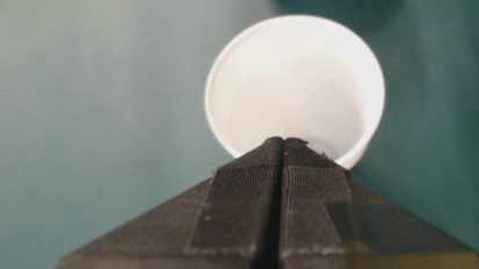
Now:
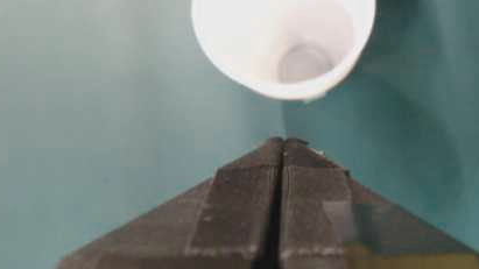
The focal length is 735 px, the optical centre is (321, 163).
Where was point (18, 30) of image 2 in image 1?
[29, 110]
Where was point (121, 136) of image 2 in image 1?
[124, 218]
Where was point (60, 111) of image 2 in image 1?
[64, 190]
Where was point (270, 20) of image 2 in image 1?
[281, 108]
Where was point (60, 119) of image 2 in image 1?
[63, 198]
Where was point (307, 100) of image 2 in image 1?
hidden
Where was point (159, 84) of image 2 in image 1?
[166, 167]
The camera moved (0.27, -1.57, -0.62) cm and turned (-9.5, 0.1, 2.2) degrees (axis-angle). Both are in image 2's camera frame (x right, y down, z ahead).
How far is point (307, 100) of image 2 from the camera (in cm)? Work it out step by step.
In image 1: hidden, so can't triangulate
Depth ≈ 37.0 cm
